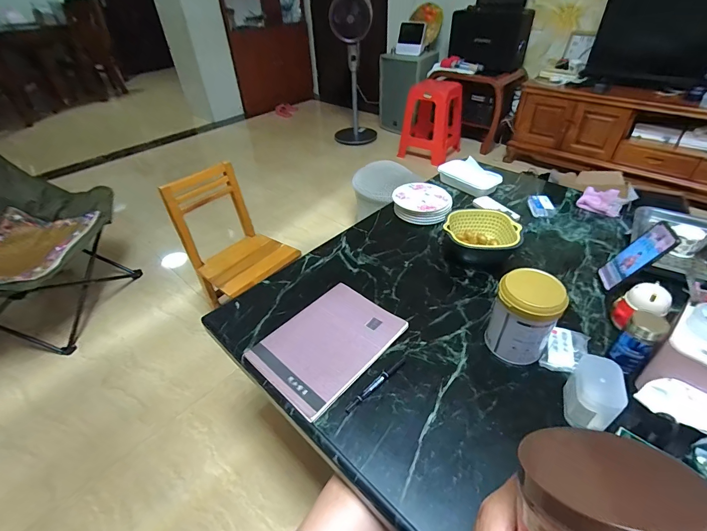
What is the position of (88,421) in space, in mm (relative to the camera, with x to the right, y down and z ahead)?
(-869, 513, 1152)

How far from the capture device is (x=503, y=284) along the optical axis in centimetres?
58.2

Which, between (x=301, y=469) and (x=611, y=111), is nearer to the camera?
(x=301, y=469)

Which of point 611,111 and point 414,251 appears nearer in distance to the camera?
point 414,251

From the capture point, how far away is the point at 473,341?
66.2 centimetres

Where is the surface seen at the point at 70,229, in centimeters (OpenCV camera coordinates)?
(-113.6, -14.5, 141.1)

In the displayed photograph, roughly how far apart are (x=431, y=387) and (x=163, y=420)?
94.1 centimetres

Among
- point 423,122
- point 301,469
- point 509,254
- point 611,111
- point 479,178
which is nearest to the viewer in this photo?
point 509,254

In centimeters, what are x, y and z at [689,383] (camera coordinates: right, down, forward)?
(49.1, 17.2, 51.4)

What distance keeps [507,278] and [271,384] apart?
438 mm

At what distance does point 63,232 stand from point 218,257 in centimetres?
73.4

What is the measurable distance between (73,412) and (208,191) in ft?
2.860

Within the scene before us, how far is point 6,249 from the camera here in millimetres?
1282

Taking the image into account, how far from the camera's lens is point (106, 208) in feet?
4.507

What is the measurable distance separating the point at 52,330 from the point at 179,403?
30.28 inches

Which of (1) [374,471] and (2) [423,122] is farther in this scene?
(2) [423,122]

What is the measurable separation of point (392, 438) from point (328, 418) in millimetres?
102

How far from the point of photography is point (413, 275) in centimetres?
79.9

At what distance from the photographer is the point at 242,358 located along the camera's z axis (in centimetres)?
65.6

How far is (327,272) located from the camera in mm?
828

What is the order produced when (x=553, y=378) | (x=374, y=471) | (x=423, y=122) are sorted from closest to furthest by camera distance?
(x=374, y=471) → (x=553, y=378) → (x=423, y=122)

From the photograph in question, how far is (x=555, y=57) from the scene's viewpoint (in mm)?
2304

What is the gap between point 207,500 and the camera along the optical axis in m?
0.945
